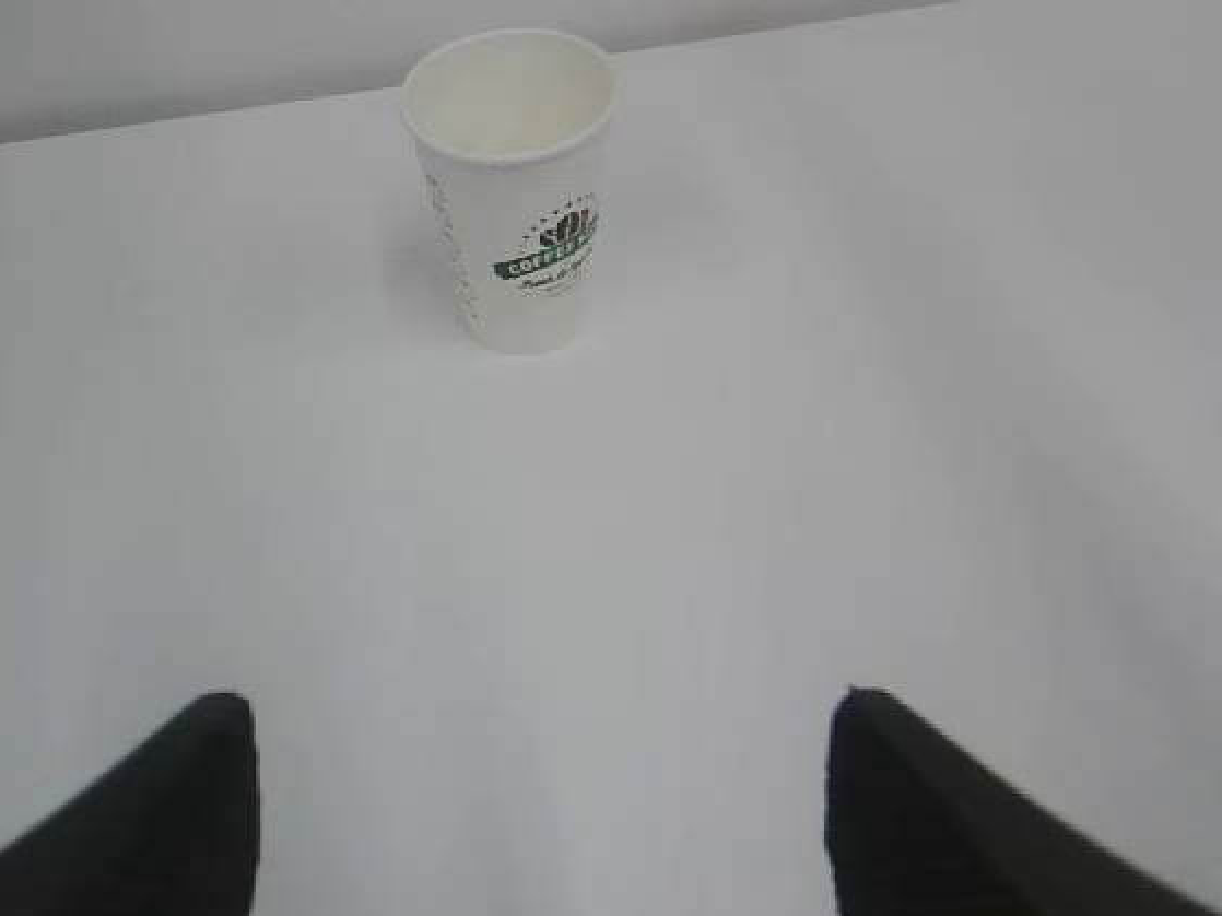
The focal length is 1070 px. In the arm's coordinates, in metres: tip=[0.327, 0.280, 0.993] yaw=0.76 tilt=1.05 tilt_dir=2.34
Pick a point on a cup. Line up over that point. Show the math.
Cup: pixel (512, 184)
Where the gripper would land: below the image
Gap right in the image ≈ -0.011 m
Gap up in the image ≈ 0.293 m
Image right, in the arm's axes = (cos(yaw), sin(yaw)) = (cos(0.76), sin(0.76)) = (0.725, 0.689)
Image up, in the arm's axes = (-sin(yaw), cos(yaw)) = (-0.689, 0.725)
Move = gap right × image right + gap up × image up = -0.011 × (0.725, 0.689) + 0.293 × (-0.689, 0.725) = (-0.210, 0.205) m
Target = tip + move = (0.327, 0.280) + (-0.210, 0.205) = (0.117, 0.485) m
Length of the move = √((-0.210)² + 0.205²) = 0.293 m
Lined up to begin with (within 0.02 m)? 0.293 ≥ 0.02, so no
